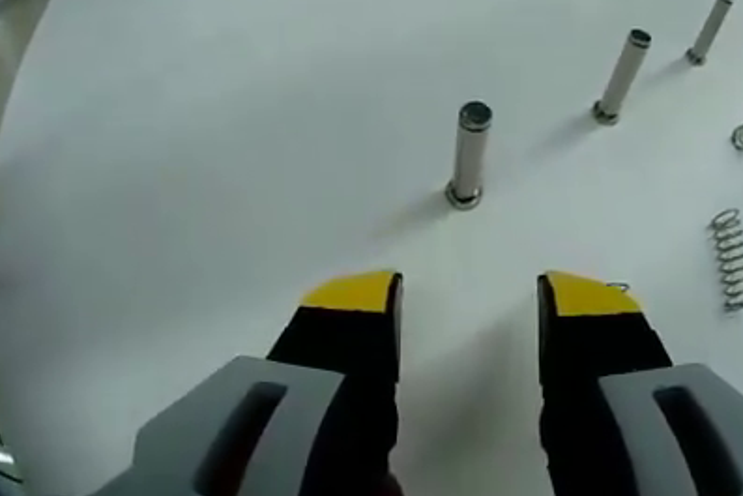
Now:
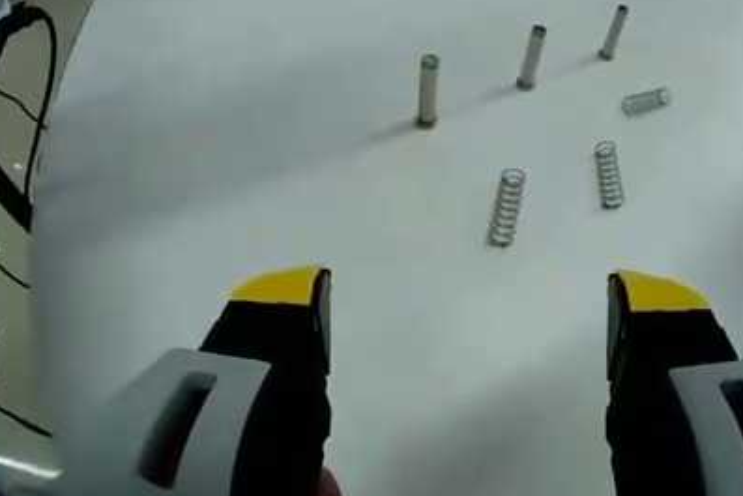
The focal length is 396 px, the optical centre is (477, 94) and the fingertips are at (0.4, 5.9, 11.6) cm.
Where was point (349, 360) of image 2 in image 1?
out of view
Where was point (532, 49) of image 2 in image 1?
[625, 66]
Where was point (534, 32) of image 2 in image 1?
[630, 42]
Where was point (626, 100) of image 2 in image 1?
[736, 132]
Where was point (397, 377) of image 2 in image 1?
out of view
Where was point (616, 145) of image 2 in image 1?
[740, 213]
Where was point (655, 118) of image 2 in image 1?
out of view
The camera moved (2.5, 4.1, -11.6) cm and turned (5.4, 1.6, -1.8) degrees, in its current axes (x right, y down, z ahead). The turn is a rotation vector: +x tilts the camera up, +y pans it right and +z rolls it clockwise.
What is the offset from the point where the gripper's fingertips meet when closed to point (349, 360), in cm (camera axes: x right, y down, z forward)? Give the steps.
Match in image 1: out of view, so can't triangulate
Depth ≈ 15.9 cm
Right of the camera ≈ -6.5 cm
Down from the camera ≈ 13.4 cm
From the fingertips = (right, down, depth) - fingertips = (-6.5, 13.4, 15.9) - (0.4, 5.9, 11.6) = (-6.9, 7.5, 4.3) cm
Is that point where the fingertips would close? no
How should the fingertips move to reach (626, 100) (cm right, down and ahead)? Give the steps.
Match in image 1: (736, 132)
Lens distortion: too large to triangulate
Depth ≈ 32.6 cm
Right of the camera ≈ 12.8 cm
Down from the camera ≈ 0.5 cm
From the fingertips = (right, down, depth) - fingertips = (12.8, 0.5, 32.6) - (0.4, 5.9, 11.6) = (12.4, -5.4, 21.0) cm
Is that point where the fingertips would close? no
